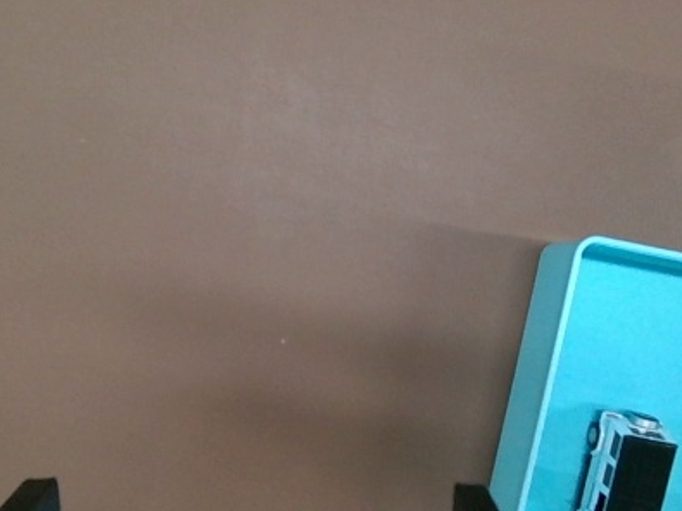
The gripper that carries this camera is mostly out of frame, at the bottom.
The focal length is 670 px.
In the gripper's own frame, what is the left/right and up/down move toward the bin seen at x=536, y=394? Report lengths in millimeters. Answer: right: 182 mm, down: 78 mm
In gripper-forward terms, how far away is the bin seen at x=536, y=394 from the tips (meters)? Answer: 0.317 m
